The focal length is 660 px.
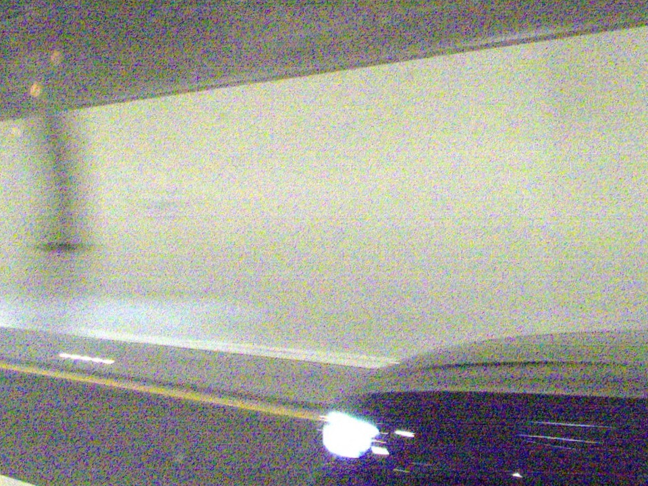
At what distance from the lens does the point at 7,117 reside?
9.47 meters

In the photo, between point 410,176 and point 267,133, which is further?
point 267,133

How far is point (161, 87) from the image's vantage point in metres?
7.99

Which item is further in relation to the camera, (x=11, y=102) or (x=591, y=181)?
(x=11, y=102)

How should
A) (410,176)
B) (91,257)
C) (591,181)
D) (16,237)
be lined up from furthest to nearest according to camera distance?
(16,237), (91,257), (410,176), (591,181)

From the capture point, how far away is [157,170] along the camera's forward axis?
8351 millimetres

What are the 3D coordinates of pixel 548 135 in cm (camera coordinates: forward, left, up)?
(616, -203, 94)

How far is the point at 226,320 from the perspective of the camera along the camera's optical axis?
7.72 metres

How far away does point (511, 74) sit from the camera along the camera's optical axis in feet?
20.2

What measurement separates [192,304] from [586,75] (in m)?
4.91

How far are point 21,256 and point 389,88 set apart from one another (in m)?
6.22

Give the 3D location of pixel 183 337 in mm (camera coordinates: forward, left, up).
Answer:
(7963, 1705, -1099)

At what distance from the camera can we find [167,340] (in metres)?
8.06

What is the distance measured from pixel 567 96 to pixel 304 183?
282 cm

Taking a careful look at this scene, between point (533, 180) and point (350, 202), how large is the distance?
6.15ft

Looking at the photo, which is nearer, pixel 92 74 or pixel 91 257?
pixel 92 74

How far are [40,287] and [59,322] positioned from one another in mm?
716

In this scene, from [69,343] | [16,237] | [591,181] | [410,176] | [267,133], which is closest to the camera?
[591,181]

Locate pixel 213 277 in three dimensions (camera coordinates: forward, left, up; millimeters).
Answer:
(7940, 1342, -399)

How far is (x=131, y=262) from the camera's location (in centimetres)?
861

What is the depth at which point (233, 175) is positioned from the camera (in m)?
7.83

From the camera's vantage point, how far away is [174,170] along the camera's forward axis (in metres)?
8.24

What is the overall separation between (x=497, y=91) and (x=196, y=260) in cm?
400
